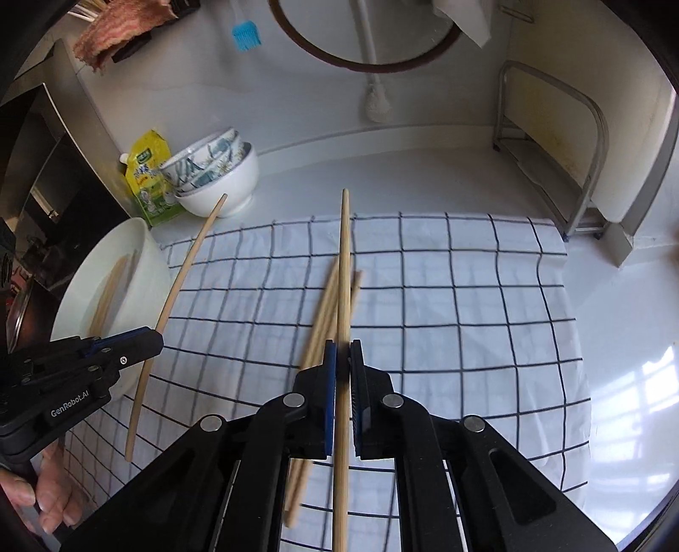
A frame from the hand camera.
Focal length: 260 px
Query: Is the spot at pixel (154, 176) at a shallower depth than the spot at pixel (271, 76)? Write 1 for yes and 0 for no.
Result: 0
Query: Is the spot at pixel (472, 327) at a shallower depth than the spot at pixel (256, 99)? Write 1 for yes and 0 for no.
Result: 1
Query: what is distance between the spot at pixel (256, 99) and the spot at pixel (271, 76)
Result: 4.5 cm
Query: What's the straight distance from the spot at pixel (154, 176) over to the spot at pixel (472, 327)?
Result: 54.2 cm
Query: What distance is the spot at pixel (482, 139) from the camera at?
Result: 33.1 cm
